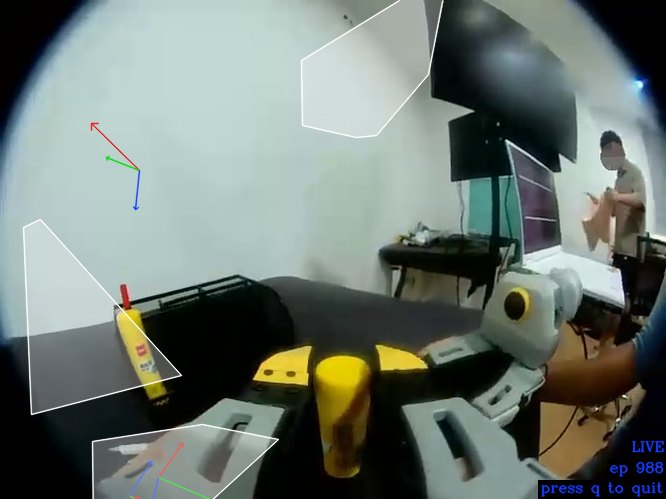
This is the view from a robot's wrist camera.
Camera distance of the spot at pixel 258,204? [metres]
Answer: 0.617
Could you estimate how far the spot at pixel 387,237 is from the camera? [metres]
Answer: 1.252
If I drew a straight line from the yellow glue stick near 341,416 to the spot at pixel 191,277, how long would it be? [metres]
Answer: 0.536
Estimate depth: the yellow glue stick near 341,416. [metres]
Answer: 0.085
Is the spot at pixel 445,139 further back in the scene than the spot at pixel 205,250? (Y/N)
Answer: Y
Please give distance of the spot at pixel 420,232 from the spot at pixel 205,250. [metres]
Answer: 1.290
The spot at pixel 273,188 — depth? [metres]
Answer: 0.652
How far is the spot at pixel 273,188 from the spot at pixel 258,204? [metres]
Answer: 0.074
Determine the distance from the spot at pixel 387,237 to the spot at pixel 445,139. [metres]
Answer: 1.395
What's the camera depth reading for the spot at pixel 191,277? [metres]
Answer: 0.471
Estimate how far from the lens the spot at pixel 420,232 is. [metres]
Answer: 1.409
